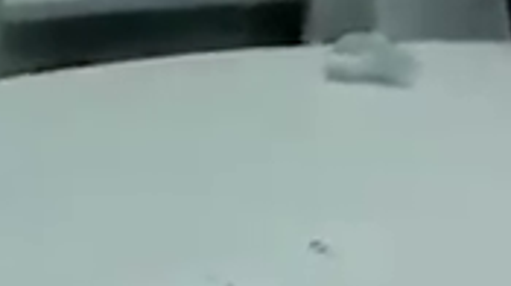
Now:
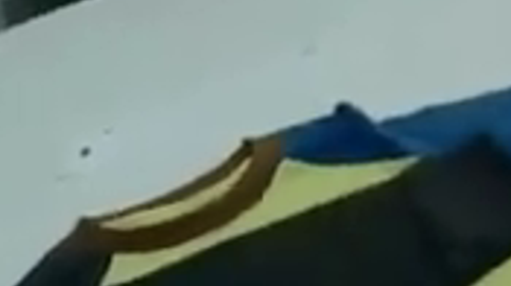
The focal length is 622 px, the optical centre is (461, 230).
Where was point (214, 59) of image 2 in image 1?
[192, 227]
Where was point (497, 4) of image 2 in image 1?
out of view
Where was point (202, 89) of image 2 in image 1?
[168, 281]
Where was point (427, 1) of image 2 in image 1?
[466, 183]
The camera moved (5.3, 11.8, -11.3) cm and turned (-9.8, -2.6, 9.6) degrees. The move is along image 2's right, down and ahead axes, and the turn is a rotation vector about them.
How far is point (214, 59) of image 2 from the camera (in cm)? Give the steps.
Same point in image 1: (192, 227)
Lens distortion: too large to triangulate
Depth by eye ~ 53.5 cm
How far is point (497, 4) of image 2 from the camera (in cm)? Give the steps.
Same point in image 1: out of view, so can't triangulate
Depth by eye ~ 66.8 cm
